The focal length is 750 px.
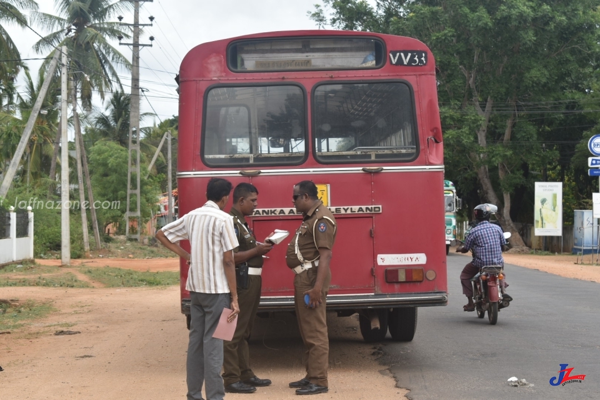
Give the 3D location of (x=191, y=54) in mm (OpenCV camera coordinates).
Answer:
(-1067, -1427, 7363)

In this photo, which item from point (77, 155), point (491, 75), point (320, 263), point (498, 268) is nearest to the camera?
point (320, 263)

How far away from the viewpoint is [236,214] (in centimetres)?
654

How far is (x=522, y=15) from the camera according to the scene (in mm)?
31953

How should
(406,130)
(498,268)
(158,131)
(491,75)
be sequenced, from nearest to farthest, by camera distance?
(406,130) < (498,268) < (491,75) < (158,131)

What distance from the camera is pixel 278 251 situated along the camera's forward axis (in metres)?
7.35

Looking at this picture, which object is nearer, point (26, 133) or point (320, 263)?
point (320, 263)

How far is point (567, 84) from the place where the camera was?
36.2 metres

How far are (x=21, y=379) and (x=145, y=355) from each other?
1599 millimetres

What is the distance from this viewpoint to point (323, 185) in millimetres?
7281

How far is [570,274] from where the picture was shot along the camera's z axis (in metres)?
21.3

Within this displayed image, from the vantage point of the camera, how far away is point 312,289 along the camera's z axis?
637 centimetres

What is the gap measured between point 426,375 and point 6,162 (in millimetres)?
38297

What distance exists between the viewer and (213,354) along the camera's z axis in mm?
5613

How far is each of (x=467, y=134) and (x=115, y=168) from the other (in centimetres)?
1894

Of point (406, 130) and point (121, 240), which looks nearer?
point (406, 130)

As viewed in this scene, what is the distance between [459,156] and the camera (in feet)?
117

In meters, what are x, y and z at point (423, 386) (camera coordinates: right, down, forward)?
(1.09, 1.65, 6.63)

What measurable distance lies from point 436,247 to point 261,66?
2.48 metres

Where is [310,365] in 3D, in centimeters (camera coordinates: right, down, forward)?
(9, 141, 639)

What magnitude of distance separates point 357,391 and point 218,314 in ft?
5.14

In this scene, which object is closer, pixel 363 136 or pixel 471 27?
pixel 363 136

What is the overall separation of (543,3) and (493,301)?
26.3 meters
